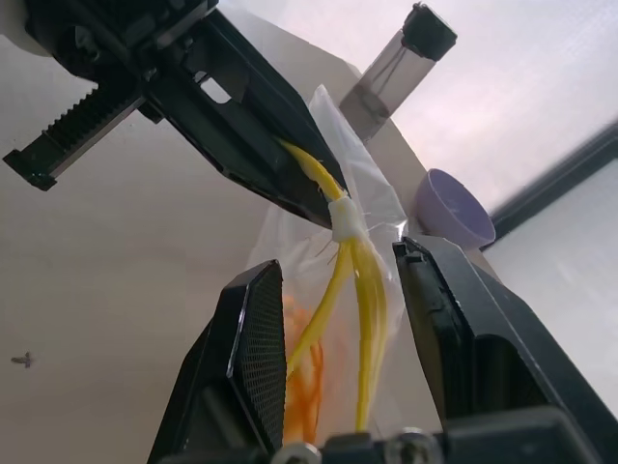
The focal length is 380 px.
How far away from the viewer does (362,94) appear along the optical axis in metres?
0.560

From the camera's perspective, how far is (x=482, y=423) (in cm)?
4.7

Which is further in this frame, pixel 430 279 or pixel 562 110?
pixel 562 110

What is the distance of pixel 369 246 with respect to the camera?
0.359ft

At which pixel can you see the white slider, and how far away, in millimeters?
[344, 220], 108 millimeters

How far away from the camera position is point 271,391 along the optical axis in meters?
0.077

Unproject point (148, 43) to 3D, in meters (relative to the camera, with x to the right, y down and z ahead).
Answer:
(-0.048, -0.057, 0.115)

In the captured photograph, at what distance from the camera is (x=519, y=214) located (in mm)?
804

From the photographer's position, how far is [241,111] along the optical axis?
12.4cm

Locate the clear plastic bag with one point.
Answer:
(362, 207)

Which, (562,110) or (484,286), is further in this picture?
(562,110)

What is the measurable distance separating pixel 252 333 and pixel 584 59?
94.7cm

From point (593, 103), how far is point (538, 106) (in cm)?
9.4

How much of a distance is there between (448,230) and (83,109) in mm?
484

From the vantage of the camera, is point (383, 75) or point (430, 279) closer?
point (430, 279)

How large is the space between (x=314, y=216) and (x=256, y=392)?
72 millimetres

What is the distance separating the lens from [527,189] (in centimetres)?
80.4

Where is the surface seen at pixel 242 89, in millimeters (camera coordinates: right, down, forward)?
(-21, -46, 125)

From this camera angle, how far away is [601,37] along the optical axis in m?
0.727
